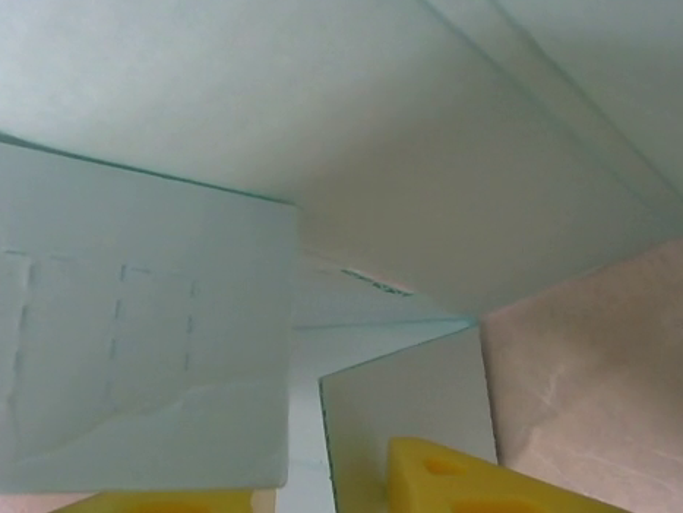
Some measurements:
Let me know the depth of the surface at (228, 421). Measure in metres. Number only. 0.064
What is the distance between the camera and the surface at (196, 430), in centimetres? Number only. 6.2
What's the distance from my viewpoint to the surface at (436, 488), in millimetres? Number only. 72
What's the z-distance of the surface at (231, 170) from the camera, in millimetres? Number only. 68
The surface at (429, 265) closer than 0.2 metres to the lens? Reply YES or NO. YES
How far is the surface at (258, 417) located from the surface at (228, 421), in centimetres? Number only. 0.3
